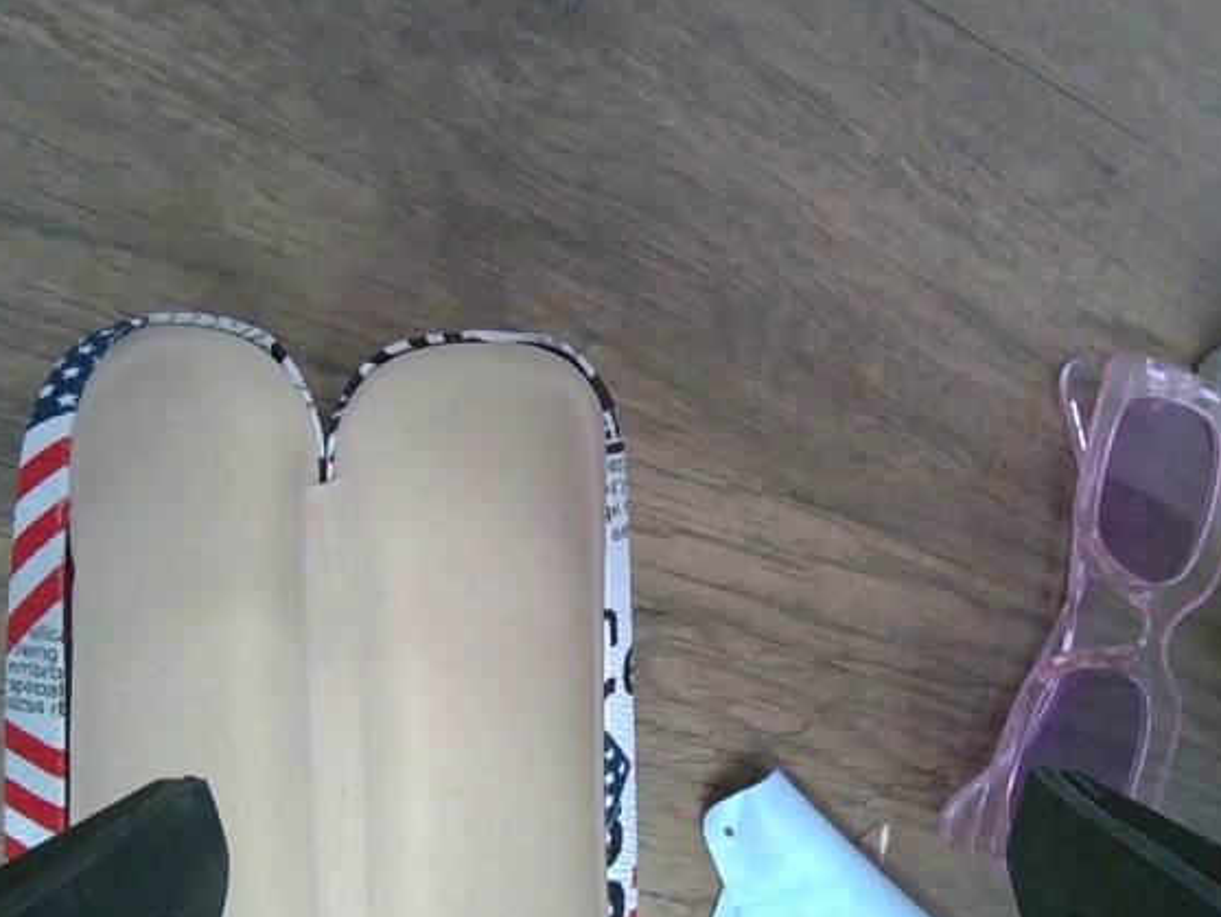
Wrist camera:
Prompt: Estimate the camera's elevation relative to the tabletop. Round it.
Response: About 19cm.

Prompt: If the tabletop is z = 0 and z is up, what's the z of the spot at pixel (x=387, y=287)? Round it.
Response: About 0cm.

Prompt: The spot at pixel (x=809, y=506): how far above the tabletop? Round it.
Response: About 0cm.

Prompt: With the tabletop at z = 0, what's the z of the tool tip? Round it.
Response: About 10cm.

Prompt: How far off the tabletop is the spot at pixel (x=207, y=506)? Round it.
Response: About 2cm.

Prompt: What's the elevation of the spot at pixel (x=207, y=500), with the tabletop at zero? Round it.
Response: About 2cm.

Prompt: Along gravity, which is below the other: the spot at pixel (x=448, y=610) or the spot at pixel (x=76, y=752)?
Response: The spot at pixel (x=448, y=610).

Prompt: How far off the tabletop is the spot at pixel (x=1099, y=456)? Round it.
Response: About 2cm.

